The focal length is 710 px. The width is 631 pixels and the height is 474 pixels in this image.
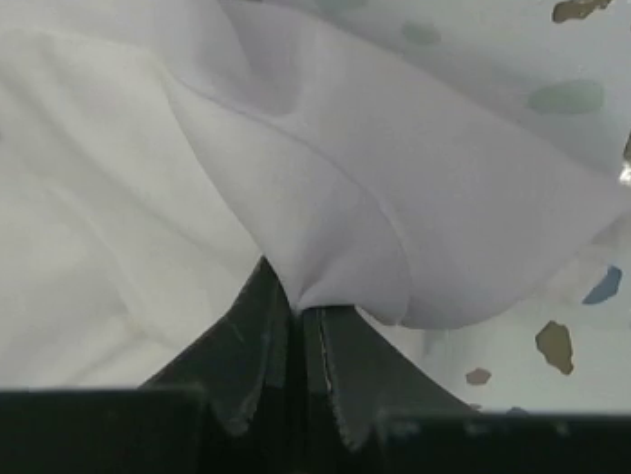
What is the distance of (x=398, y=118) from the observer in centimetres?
18.7

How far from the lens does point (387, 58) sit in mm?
193

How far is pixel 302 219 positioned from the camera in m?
0.144

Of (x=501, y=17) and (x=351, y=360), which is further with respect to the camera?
(x=501, y=17)

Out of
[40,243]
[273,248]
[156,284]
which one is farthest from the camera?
[40,243]

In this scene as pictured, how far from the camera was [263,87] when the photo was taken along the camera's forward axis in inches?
7.15

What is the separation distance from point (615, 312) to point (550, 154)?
62 mm

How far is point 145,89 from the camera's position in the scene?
0.189 meters

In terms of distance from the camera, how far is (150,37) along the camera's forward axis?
185 millimetres

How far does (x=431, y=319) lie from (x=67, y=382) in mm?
138

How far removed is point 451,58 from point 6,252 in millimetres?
169

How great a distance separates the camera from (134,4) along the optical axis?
0.613ft

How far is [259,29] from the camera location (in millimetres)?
194

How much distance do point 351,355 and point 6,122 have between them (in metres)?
0.182

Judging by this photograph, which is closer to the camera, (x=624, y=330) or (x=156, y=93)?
(x=156, y=93)

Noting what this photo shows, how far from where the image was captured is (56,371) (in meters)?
0.260

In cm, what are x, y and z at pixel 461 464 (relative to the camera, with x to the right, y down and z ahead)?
(0.6, 1.0, 3.2)

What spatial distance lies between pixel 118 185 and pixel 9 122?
4.8 cm

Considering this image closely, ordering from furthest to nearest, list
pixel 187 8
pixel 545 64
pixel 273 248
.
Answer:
1. pixel 545 64
2. pixel 187 8
3. pixel 273 248

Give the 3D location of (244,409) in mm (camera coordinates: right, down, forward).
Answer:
(-7, 17, 73)

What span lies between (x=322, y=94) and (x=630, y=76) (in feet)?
0.293

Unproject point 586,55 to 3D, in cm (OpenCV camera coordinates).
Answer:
(7.7, -5.2, 20.0)
